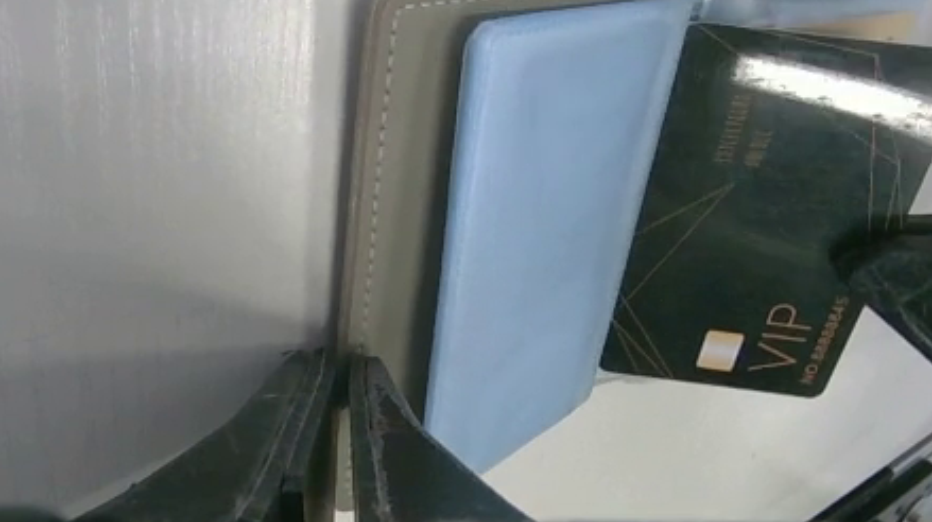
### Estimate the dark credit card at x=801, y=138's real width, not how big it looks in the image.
approximately 50 mm

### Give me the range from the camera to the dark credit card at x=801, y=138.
approximately 166 mm

